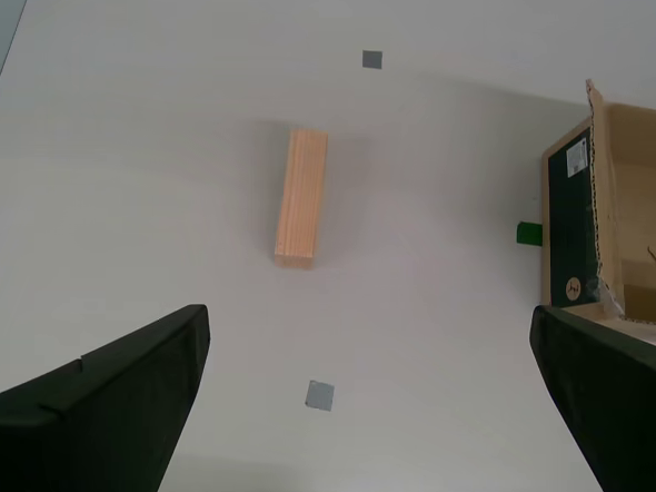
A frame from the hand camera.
Q1. Where along the depth axis is the spot at (355,160), counting from the camera, in cm? Use a full sentence.
A1. The distance between the lens and the spot at (355,160) is 48.1cm.

Q2. quick check: the spot at (605,168) or the spot at (46,166) closer to cam? Use a full sentence.
A2. Of the spot at (605,168) and the spot at (46,166), the lower depth value goes to the spot at (605,168).

Q3. Which is further into the scene, the spot at (449,33) or the spot at (249,431)? Use a full sentence.
A3. Between the spot at (449,33) and the spot at (249,431), the one lying at greater depth is the spot at (449,33).

Q4. Which is nearer to us in this shot, the spot at (288,402) or the spot at (347,71)? Use a full sentence.
A4. Looking at the spot at (288,402) and the spot at (347,71), the camera sits closer to the spot at (288,402).

